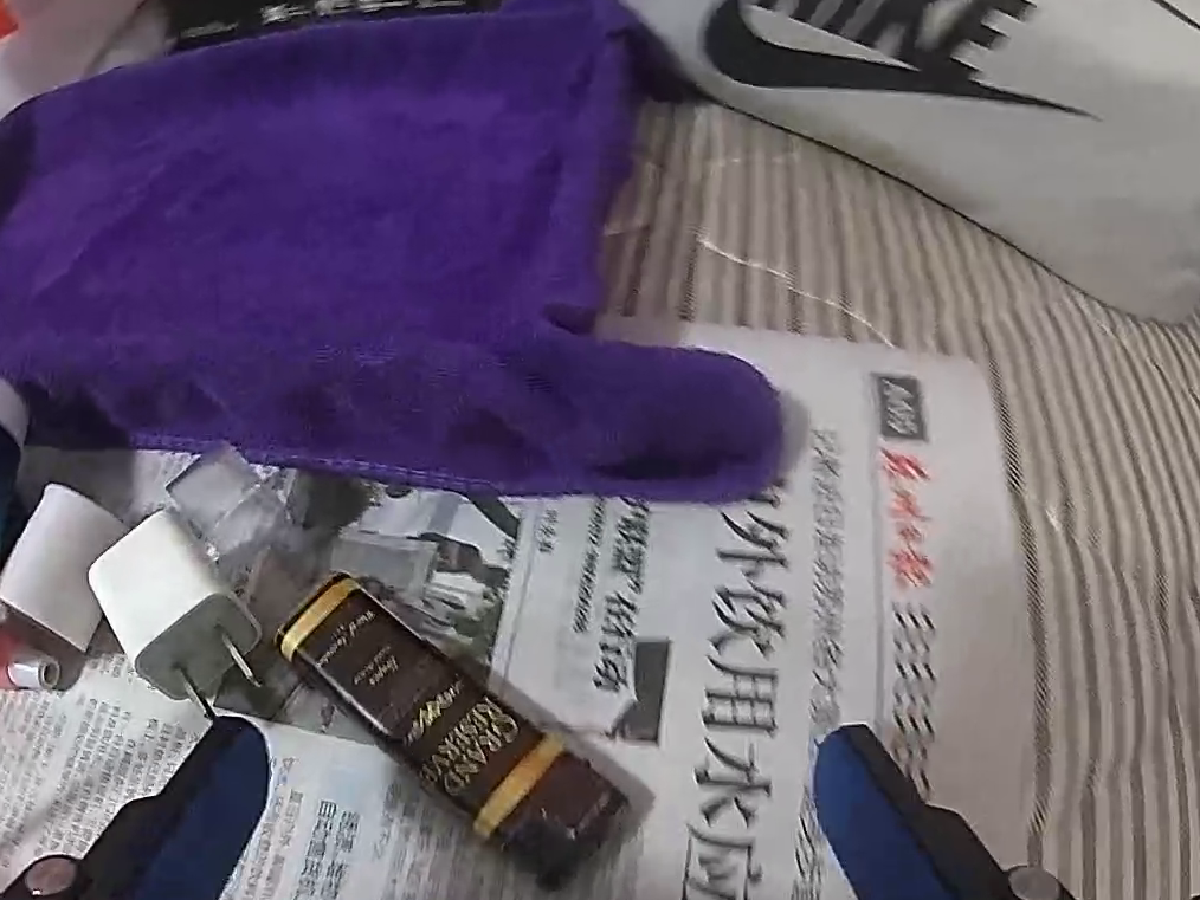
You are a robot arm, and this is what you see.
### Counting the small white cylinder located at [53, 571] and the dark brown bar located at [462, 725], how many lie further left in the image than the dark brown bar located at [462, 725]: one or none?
One.

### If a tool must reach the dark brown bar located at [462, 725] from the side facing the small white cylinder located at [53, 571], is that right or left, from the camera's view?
Left.

